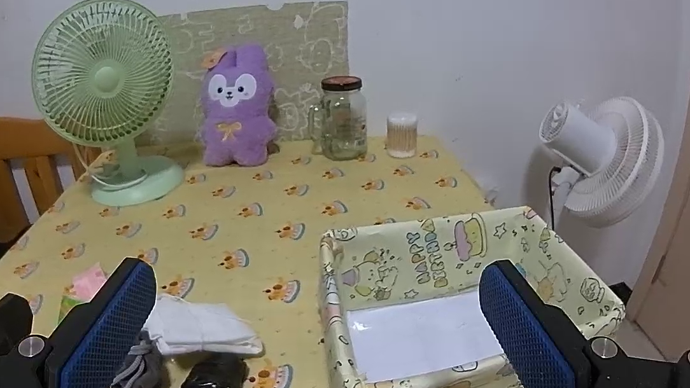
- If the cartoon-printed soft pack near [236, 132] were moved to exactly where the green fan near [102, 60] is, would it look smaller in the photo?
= no
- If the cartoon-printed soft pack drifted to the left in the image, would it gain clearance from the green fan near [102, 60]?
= no
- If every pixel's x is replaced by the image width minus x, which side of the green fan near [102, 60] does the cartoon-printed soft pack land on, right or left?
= left
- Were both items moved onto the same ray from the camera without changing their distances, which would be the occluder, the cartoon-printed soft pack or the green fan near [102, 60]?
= the green fan
